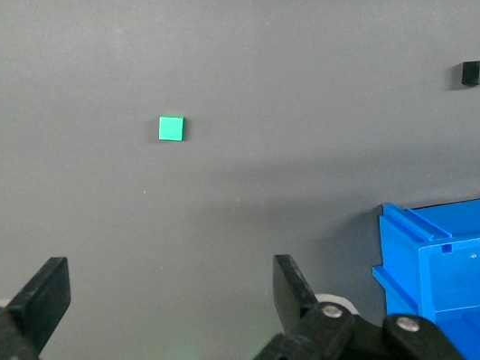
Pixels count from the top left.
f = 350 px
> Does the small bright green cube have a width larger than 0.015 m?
Yes
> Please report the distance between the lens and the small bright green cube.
0.548 m
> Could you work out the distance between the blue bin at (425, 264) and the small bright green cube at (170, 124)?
0.402 m
